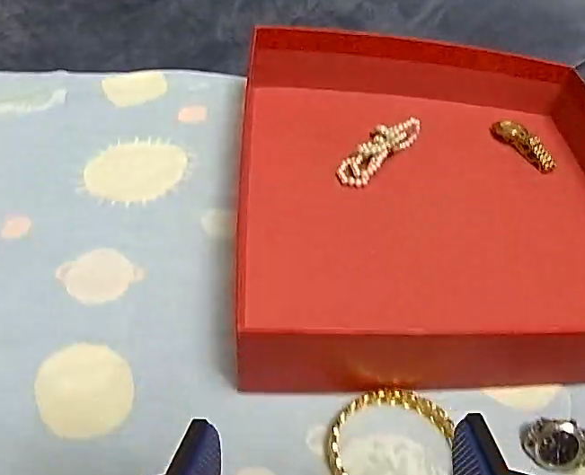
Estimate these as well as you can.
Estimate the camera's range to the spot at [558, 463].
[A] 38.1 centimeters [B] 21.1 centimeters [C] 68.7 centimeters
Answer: B
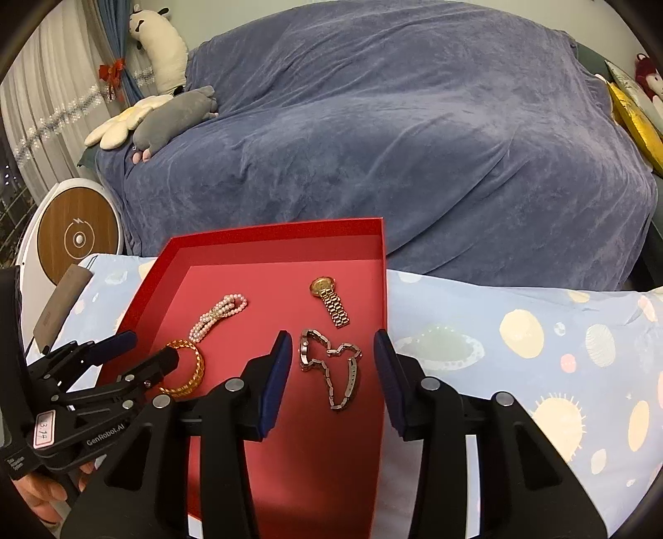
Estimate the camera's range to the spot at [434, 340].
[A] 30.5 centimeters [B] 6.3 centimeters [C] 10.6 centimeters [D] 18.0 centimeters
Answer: D
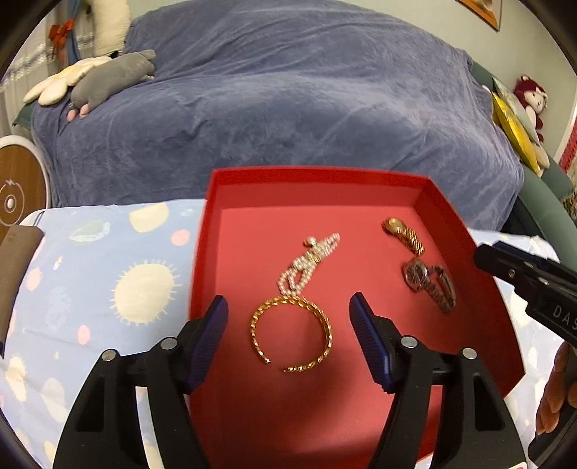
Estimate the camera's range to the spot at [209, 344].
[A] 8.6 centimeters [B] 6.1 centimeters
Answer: A
